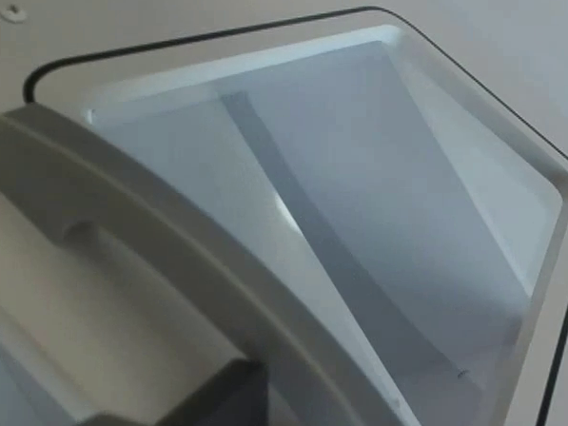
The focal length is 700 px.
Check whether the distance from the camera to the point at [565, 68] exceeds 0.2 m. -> yes
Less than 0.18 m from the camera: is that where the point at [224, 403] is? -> yes
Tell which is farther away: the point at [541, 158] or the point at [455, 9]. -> the point at [455, 9]
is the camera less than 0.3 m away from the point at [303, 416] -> yes
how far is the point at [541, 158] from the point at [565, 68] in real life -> 0.153 m
